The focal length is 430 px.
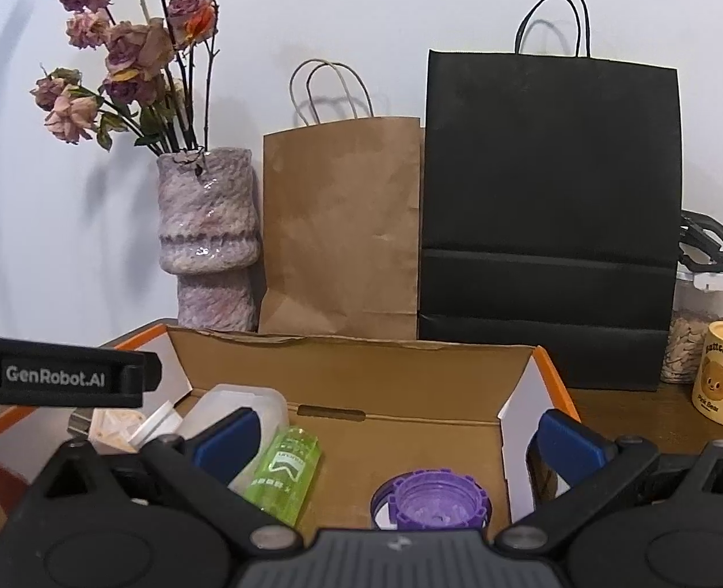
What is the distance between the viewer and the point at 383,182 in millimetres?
457

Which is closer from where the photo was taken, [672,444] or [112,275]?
[672,444]

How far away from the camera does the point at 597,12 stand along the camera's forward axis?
38.1 cm

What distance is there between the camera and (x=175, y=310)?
0.68 m

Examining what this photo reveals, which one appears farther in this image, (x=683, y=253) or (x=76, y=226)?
(x=76, y=226)

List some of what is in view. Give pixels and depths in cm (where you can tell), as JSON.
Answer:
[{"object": "orange-edged cardboard box", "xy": [354, 367], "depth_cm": 34.0}, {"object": "purple lid", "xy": [433, 499], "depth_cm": 21.4}, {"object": "clear plastic case", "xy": [239, 404]}, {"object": "green bottle", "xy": [284, 471], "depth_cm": 23.1}]

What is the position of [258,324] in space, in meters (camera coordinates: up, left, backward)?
(-0.041, 0.143, -0.581)

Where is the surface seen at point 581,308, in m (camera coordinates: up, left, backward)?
(-0.012, -0.208, -0.369)

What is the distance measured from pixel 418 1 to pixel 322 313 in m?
0.41

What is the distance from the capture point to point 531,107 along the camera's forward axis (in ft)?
1.15

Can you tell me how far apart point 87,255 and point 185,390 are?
553mm

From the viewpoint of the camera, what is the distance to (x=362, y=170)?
462 mm

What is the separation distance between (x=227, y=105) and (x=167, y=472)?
599 mm

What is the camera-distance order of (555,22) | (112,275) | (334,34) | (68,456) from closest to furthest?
(68,456) → (555,22) → (334,34) → (112,275)

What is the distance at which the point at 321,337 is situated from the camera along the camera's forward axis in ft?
1.12

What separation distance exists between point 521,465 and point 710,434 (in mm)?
205

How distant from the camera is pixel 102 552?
0.148ft

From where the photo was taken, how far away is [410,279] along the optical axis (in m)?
0.46
